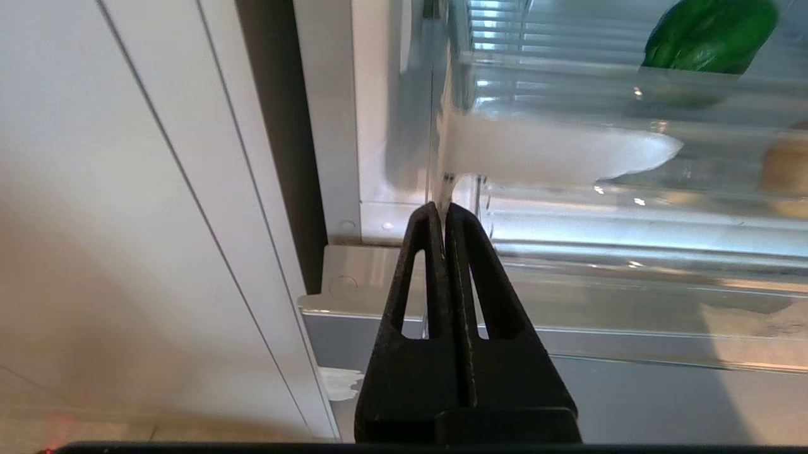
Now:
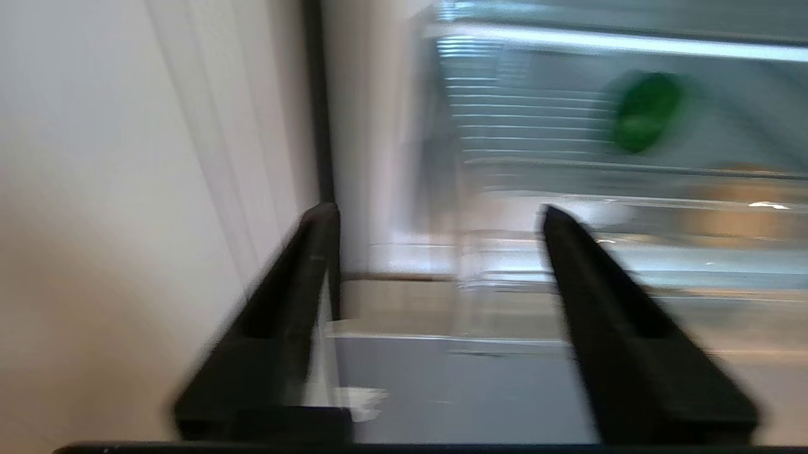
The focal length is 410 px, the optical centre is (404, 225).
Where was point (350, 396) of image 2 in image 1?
[333, 376]
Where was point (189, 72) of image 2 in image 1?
out of view
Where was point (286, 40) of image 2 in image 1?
out of view
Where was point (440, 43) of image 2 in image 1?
out of view
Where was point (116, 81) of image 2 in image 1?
out of view
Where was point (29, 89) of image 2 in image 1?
out of view
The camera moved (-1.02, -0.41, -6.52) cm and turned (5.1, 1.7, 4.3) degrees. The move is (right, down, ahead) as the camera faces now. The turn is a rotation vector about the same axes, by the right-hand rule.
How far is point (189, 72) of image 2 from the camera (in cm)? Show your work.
In image 1: out of view, so can't triangulate
Depth by eye: about 26.5 cm
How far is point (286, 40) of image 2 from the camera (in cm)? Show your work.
In image 1: out of view, so can't triangulate
Depth by eye: about 25.4 cm
